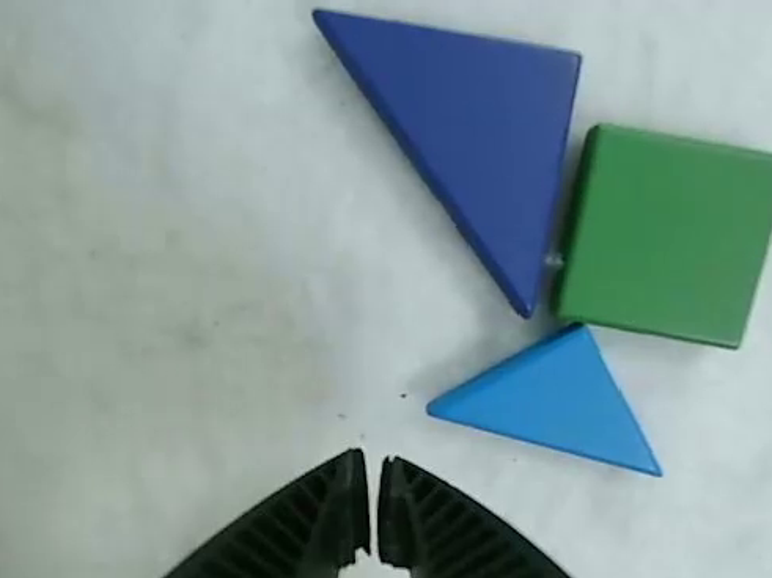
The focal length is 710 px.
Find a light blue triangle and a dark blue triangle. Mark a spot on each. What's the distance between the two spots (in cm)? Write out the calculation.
Light blue triangle: at (558, 406), depth: about 13.7 cm
Dark blue triangle: at (472, 132), depth: about 12.8 cm
Difference in the image plane: about 5.3 cm
Depth difference = 13.7 - 12.8 = 0.9 cm
Distance = sqrt(difference in the image plane^2 + depth difference^2) = sqrt(5.3^2 + 0.9^2) = 5.4 cm
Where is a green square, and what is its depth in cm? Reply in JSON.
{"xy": [672, 234], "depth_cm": 12.9}
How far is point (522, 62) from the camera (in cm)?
12.6
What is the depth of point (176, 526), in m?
0.152
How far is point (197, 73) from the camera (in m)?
0.133
